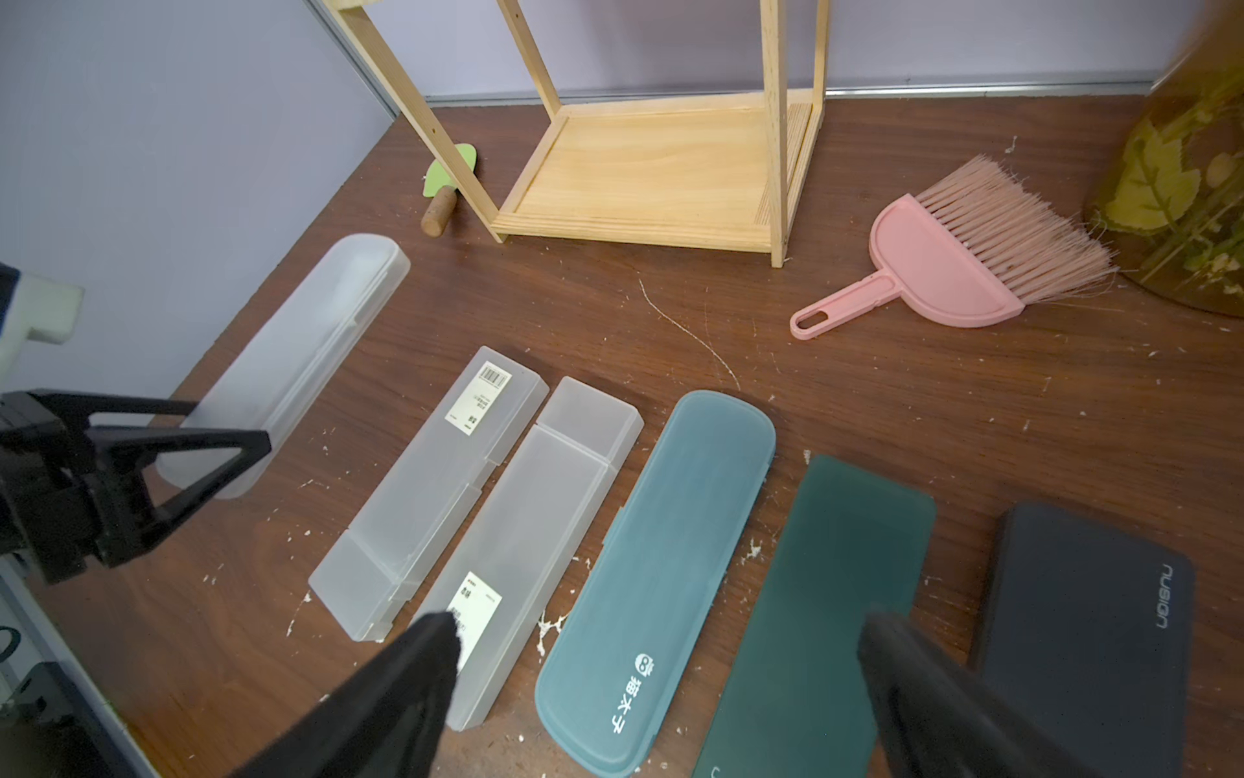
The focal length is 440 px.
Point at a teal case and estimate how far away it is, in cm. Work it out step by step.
Pixel: (611, 673)
Endpoints: (599, 557), (710, 606)
Size in the image = √((710 − 599)² + (606 − 557)²) = 121 px
Actual size ≈ 7.6 cm
Depth = focal length × actual size ÷ size in the image = 440 × 7.6 ÷ 121 = 27.6 cm
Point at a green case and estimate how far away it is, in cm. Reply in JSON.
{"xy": [792, 722], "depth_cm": 21.9}
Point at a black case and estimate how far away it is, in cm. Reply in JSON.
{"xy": [1082, 644], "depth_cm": 20.1}
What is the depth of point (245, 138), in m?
0.585
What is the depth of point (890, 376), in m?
0.305
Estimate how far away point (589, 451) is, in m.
0.327
